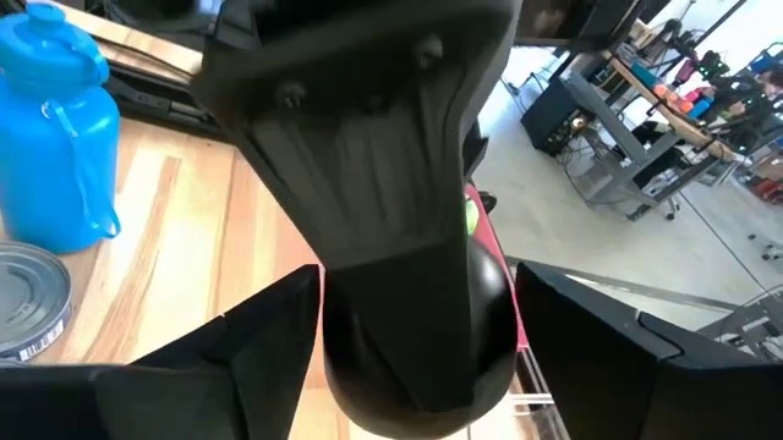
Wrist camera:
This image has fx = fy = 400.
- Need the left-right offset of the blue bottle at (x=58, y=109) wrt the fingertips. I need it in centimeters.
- Left 21.4 cm.
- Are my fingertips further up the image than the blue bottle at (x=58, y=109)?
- No.
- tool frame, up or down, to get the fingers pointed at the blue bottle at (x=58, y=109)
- Up.
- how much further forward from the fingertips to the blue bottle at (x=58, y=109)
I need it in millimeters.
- 153 mm.
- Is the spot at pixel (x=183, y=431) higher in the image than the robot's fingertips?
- No.
